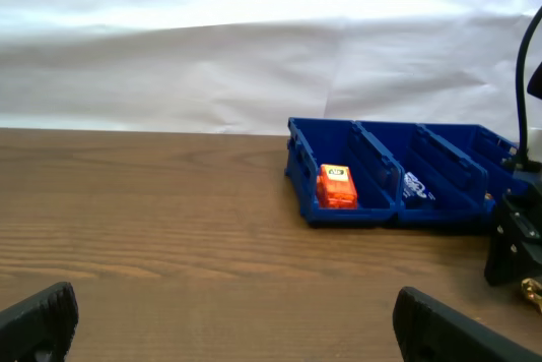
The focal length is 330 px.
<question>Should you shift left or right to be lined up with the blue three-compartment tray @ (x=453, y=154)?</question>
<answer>Right.</answer>
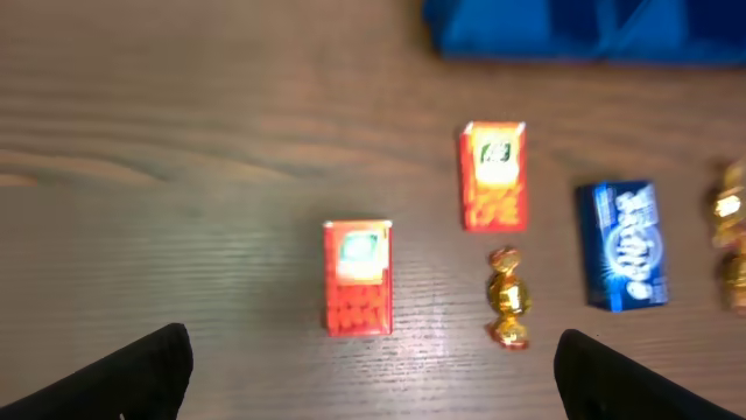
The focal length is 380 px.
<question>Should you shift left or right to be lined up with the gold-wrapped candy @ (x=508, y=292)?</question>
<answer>Right.</answer>
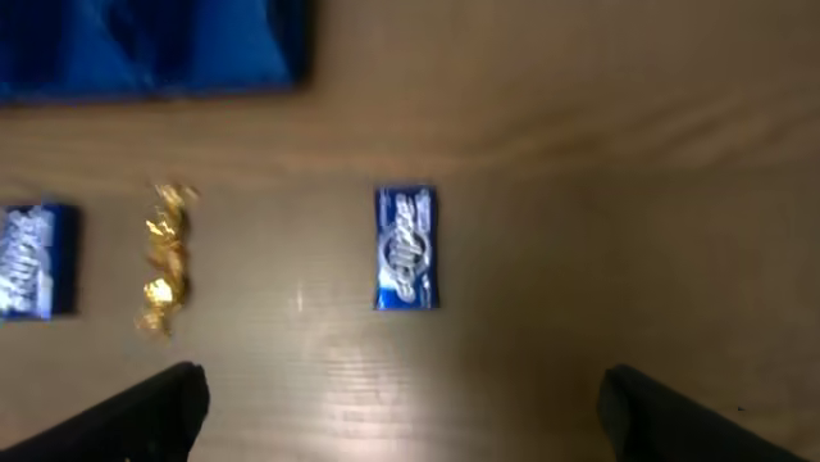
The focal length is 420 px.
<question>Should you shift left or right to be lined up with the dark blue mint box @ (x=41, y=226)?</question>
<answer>Left.</answer>
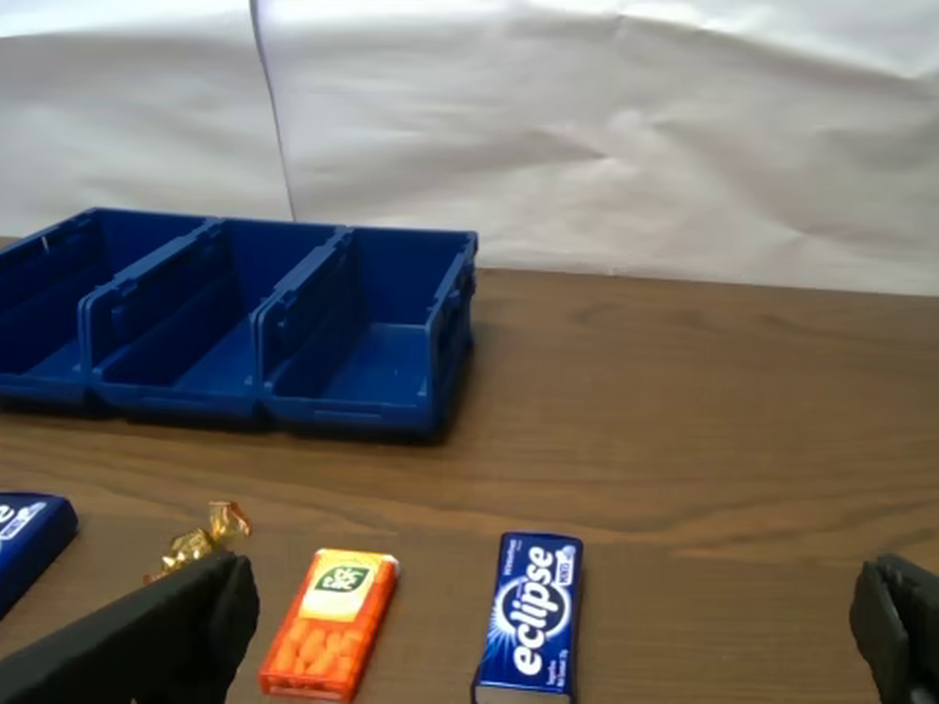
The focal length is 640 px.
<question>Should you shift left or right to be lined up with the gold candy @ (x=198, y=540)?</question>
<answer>Left.</answer>
